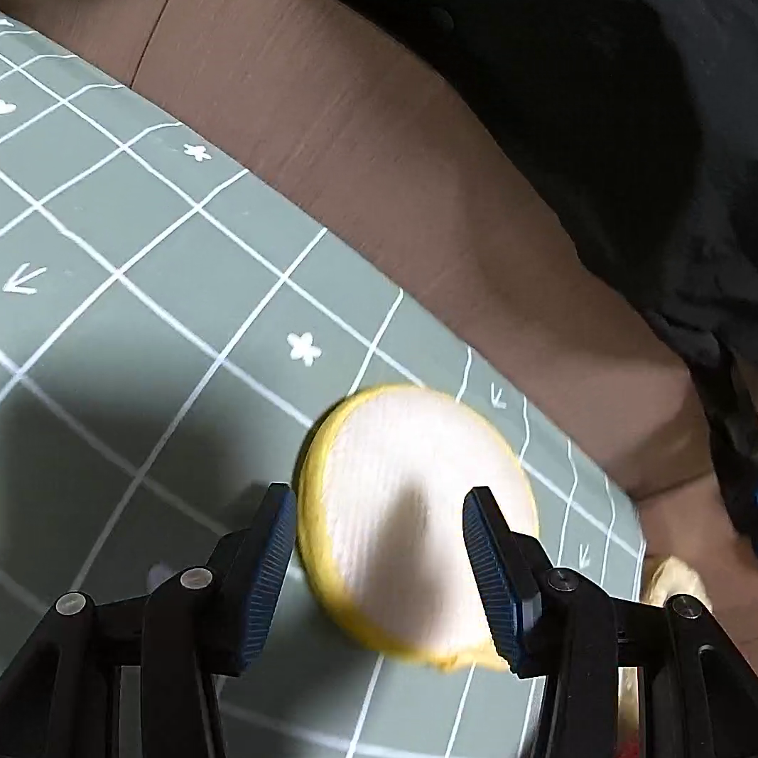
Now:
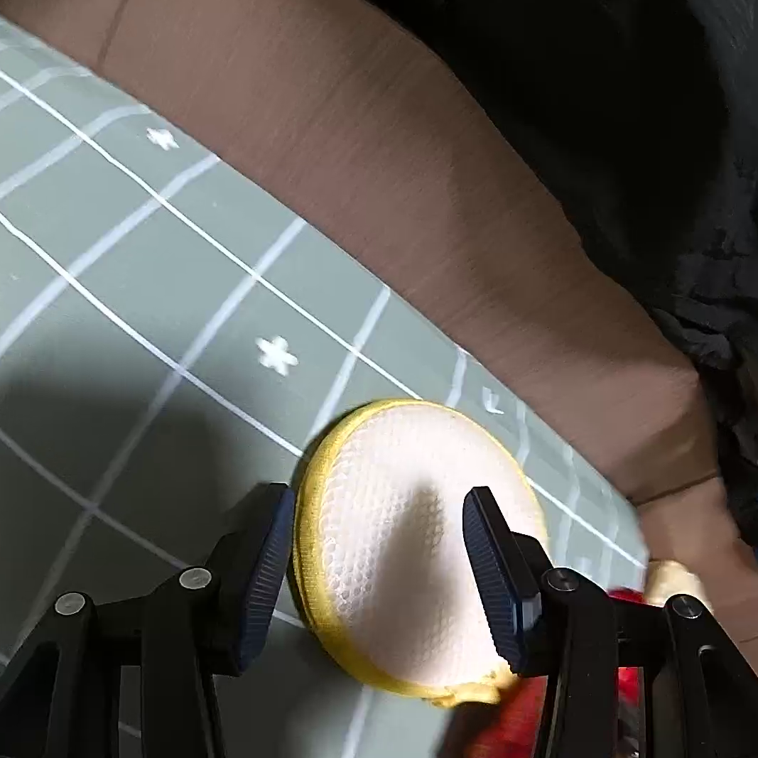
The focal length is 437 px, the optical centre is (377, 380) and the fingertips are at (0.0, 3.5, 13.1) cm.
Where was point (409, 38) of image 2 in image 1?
[420, 63]
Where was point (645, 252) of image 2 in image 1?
[634, 257]
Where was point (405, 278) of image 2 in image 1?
[416, 281]
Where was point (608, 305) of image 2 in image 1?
[603, 307]
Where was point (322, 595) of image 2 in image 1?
[327, 566]
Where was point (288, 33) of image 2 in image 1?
[311, 56]
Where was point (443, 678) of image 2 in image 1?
[445, 645]
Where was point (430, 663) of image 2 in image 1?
[433, 634]
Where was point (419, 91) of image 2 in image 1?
[428, 111]
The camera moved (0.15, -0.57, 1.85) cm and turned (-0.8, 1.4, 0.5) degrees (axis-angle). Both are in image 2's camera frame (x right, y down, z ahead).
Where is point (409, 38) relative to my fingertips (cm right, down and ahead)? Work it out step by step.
Same point in image 1: (420, 63)
Lens distortion: too large to triangulate
Depth by eye: about 12.0 cm
Right of the camera: about 1.1 cm
Down from the camera: about -12.2 cm
From the fingertips = (right, down, depth) - fingertips = (1.1, -12.2, 12.0) - (0.0, 3.5, 13.1) = (1.1, -15.7, -1.1) cm
Between the fingers? no
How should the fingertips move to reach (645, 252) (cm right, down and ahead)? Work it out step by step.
Same point in image 1: (634, 257)
Lens distortion: too large to triangulate
Depth by eye: about 12.3 cm
Right of the camera: about 9.0 cm
Down from the camera: about -4.3 cm
From the fingertips = (right, down, depth) - fingertips = (9.0, -4.3, 12.3) - (0.0, 3.5, 13.1) = (9.0, -7.8, -0.8) cm
Between the fingers? no
